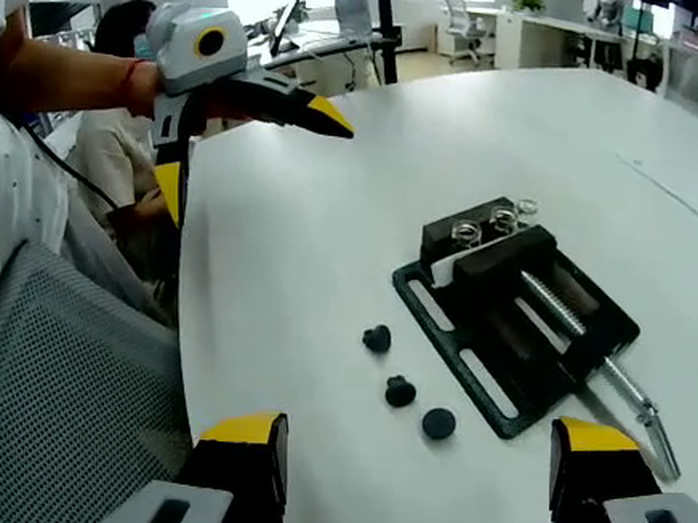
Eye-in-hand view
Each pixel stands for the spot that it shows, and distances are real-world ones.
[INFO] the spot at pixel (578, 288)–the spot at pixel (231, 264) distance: 11.7 inches
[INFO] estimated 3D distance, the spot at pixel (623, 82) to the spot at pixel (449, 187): 36.2 inches
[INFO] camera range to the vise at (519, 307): 7.9 inches
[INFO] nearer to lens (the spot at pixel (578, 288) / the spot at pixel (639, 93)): the spot at pixel (578, 288)
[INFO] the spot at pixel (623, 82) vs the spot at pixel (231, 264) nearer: the spot at pixel (231, 264)
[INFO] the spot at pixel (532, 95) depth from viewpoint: 21.8 inches
